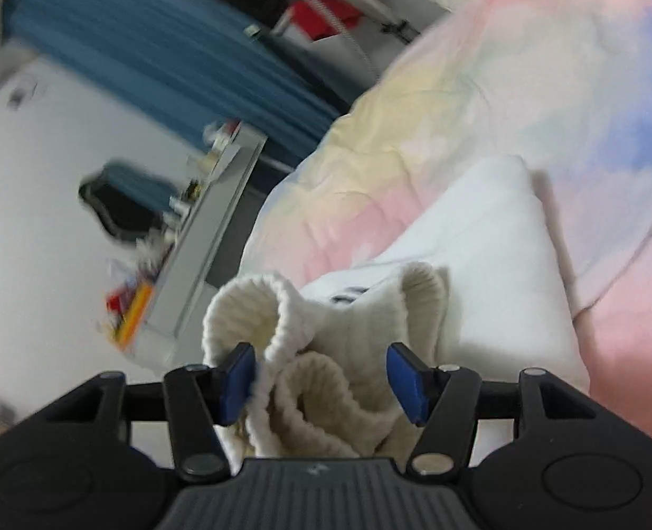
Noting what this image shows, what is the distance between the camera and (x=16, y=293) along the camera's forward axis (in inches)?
52.88

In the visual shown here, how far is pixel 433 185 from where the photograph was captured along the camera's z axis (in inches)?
13.18

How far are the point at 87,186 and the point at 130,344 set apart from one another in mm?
881

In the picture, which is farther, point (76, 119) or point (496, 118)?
point (76, 119)

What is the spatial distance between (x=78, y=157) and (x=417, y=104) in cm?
196.5

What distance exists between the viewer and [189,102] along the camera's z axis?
6.302 ft

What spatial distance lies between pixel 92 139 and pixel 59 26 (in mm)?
741

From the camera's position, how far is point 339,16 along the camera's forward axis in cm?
120.8

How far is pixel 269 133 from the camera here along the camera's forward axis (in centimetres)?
200.1

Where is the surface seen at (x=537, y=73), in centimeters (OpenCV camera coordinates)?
(16.4, -14.7, 24.5)

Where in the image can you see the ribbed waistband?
[313, 396]

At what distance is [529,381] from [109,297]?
5.882ft

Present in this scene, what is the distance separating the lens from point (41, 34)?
5.050 ft

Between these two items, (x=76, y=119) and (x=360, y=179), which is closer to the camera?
(x=360, y=179)

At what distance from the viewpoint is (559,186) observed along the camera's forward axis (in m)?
0.209

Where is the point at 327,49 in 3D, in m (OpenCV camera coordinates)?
(0.011, -0.938, 1.524)

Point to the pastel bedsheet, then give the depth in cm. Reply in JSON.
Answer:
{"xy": [577, 105], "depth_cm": 20.7}

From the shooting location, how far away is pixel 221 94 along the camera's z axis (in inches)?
72.90
